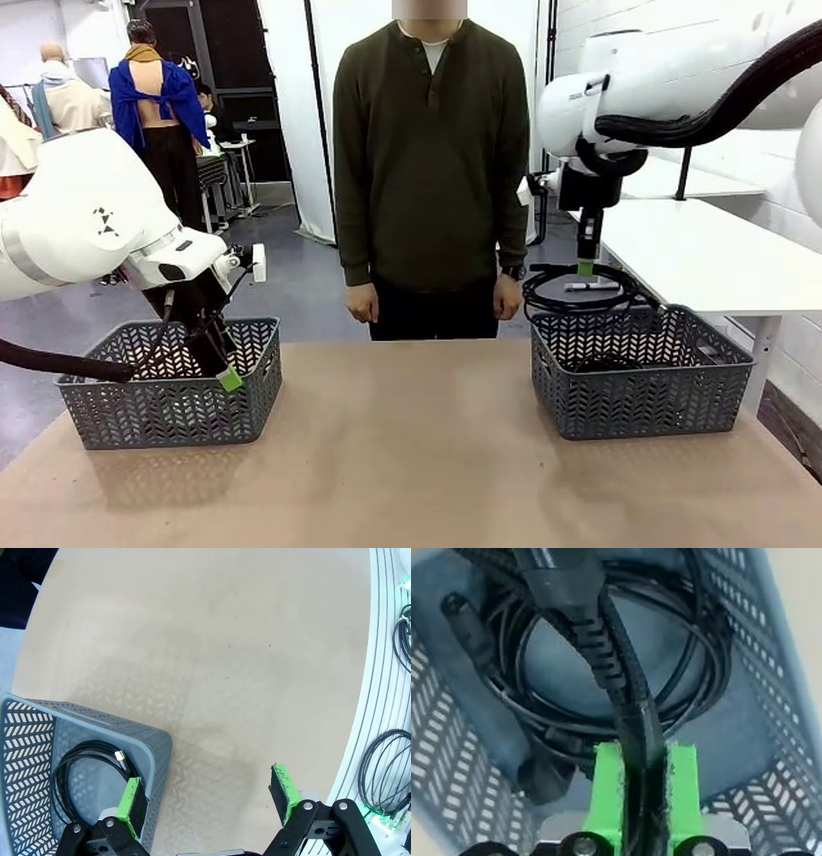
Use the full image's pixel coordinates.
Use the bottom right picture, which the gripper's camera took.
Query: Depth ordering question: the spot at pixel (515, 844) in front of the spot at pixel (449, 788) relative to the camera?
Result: no
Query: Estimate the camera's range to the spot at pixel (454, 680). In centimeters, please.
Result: 38.3 centimetres
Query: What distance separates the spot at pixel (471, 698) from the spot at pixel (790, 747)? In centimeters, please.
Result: 22.7 centimetres
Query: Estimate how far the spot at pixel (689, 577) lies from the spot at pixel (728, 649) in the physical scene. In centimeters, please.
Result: 5.7 centimetres
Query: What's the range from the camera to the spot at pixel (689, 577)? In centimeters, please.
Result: 36.7 centimetres
